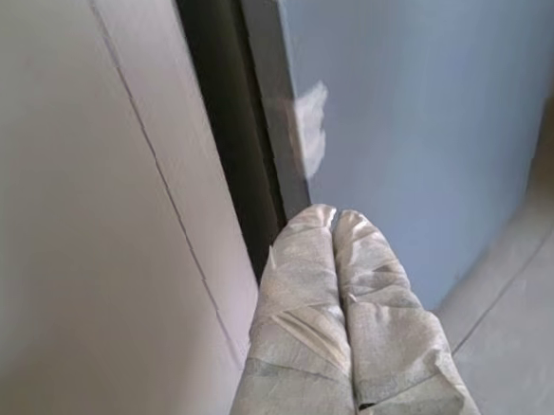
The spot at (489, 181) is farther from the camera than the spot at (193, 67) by 48.5 centimetres.
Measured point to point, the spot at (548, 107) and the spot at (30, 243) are 129.5 centimetres apart.
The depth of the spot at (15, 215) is 48.5 centimetres.
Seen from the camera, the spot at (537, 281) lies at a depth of 118.2 centimetres.
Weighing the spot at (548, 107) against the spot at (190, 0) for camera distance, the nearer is the spot at (190, 0).
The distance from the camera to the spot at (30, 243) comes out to 50.8 centimetres.
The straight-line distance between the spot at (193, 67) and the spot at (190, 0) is 5.5 centimetres.
